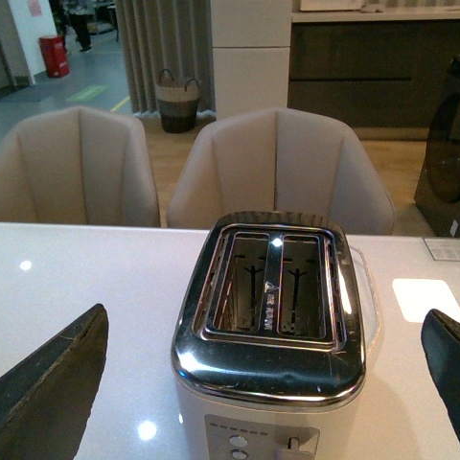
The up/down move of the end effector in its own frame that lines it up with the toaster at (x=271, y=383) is 6.0 in down.
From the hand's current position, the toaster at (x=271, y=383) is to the right.
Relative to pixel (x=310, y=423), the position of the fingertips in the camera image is higher.
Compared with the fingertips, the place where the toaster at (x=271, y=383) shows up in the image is lower.
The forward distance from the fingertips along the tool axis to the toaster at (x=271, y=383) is 4.0 in.
